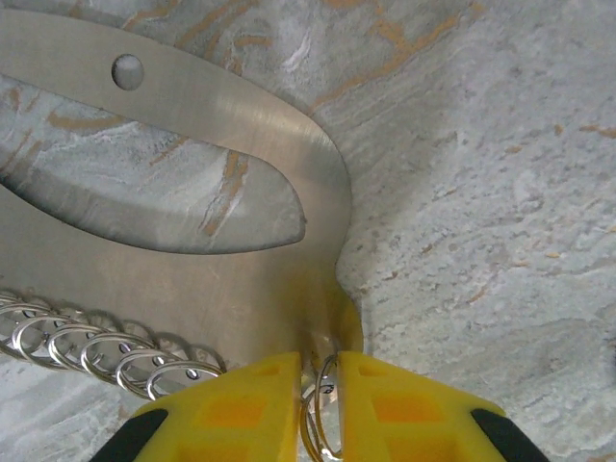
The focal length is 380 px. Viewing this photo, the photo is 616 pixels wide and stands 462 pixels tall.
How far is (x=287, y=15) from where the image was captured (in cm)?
8.3

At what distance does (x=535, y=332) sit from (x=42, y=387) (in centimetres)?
14.3

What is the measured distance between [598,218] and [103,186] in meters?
0.120

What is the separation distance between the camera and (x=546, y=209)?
84 millimetres

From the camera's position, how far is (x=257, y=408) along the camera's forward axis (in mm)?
69

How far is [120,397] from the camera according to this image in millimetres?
113

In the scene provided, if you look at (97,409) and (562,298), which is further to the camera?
(97,409)

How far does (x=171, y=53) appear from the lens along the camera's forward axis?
88 mm

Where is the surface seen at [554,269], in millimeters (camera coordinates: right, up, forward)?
(56, -9, 87)

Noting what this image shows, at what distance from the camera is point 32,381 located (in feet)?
0.384

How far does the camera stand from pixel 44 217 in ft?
0.335

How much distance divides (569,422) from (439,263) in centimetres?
5.4

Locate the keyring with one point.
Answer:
(87, 346)

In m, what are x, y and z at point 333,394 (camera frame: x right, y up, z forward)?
(0.006, -0.044, 0.102)

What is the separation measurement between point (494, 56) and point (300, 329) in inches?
3.05

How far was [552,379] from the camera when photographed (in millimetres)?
93
